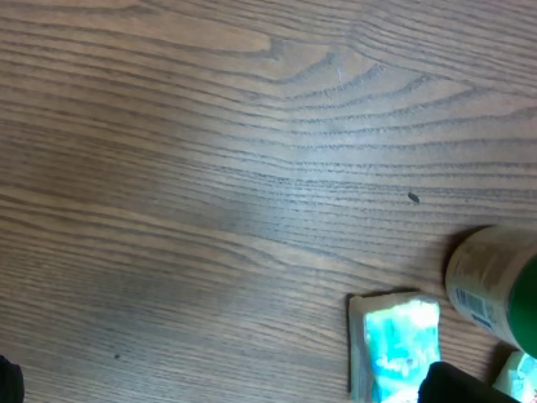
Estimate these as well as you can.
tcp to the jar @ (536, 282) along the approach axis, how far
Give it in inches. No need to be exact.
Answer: 4 in
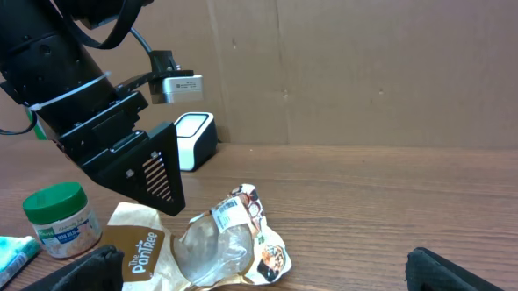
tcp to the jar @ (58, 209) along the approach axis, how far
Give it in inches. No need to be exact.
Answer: 9 in
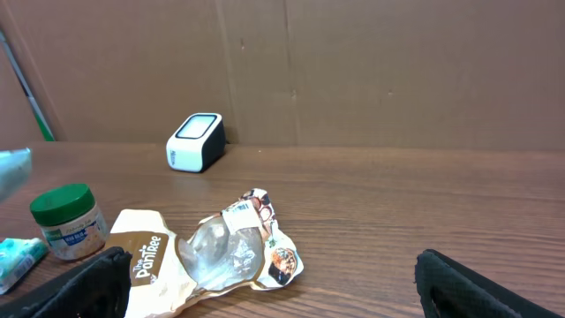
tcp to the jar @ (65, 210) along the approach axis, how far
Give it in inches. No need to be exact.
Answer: 9 in
